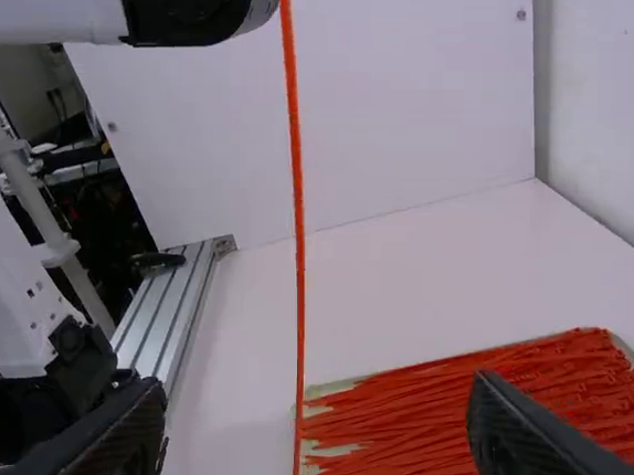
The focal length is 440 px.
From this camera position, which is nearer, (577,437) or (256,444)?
(577,437)

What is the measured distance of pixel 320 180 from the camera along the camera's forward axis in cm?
83.8

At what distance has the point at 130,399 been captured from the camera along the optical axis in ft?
0.262

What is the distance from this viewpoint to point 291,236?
88.9 cm

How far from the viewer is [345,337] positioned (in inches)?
23.27

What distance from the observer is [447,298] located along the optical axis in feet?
2.003

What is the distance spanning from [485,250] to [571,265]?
0.124m

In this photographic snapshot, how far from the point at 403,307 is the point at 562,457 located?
56.7cm

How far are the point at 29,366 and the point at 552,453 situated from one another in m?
0.403

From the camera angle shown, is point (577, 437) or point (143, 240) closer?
point (577, 437)

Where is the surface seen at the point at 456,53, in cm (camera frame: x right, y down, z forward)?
(24.3, -32.0, 75.1)

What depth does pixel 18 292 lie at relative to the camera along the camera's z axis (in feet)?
1.101

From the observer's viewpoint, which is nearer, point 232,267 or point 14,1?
point 14,1

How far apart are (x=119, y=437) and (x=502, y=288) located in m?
0.603

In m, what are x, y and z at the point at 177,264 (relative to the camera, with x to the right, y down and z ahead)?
(-0.264, 0.051, 0.819)

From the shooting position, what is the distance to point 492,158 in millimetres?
840

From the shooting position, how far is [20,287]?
0.338 m

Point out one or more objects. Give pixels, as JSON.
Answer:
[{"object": "strap", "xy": [299, 247]}]
